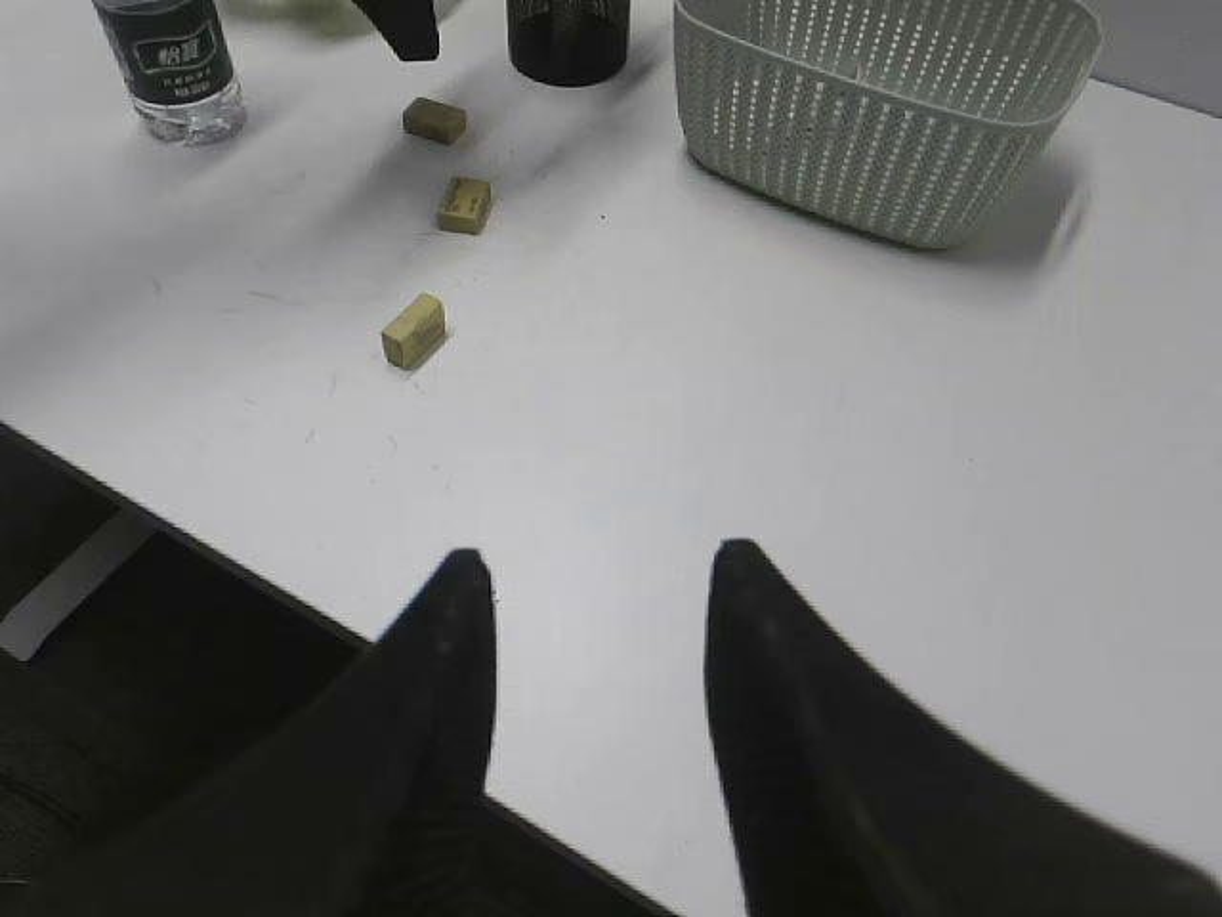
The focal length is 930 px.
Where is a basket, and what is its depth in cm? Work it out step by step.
Location: (892, 119)
Endpoints: (682, 124), (1058, 124)
Size in pixels = 1058 − 682 = 376 px
Actual size ≈ 19.2 cm
Distance from the camera = focal length × actual size / size in pixels = 930 × 19.2 / 376 = 47.5 cm
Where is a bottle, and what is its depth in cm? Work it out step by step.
Location: (167, 42)
Endpoints: (127, 80), (225, 47)
Size in pixels = √((225 − 127)² + (80 − 47)²) = 103 px
Actual size ≈ 5.5 cm
Distance from the camera = focal length × actual size / size in pixels = 930 × 5.5 / 103 = 49.7 cm
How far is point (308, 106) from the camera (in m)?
0.569
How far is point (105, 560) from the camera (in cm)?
115.0
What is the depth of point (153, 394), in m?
0.430
